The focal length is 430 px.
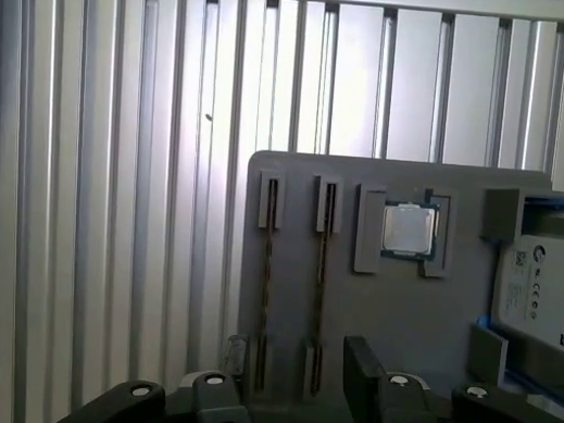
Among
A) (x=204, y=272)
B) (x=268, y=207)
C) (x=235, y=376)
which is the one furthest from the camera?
(x=204, y=272)

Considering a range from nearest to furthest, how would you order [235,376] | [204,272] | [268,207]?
1. [235,376]
2. [268,207]
3. [204,272]

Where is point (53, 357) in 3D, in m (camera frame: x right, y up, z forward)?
(-0.160, -0.102, 0.289)

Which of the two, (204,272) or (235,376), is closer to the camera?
(235,376)

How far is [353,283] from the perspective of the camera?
29.0cm

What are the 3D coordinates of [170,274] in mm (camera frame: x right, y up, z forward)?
(-77, -43, 291)

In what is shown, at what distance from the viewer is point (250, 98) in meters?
0.290

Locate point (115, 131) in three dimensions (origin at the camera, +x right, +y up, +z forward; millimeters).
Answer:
(-112, 54, 286)

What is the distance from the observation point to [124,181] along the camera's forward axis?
0.287 metres

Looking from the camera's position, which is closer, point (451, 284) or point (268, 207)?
point (268, 207)

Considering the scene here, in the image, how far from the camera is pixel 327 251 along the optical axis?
0.286 metres

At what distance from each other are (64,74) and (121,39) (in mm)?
44

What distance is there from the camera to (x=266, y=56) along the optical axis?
11.41 inches

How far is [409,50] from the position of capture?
295mm

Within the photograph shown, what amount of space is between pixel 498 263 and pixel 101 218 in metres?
0.268

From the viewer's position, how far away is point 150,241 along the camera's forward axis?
29.0 cm

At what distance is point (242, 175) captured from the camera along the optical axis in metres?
0.291

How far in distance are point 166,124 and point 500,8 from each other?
23.7cm

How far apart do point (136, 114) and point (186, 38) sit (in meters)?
0.060

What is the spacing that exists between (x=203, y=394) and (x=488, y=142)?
273 millimetres

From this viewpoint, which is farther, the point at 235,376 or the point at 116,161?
the point at 116,161

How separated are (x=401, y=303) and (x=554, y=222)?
0.103 meters

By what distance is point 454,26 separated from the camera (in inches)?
11.65
